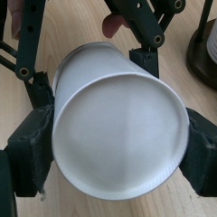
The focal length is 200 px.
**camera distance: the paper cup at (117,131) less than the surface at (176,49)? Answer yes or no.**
yes

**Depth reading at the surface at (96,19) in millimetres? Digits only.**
278

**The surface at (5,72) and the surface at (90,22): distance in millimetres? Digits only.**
136

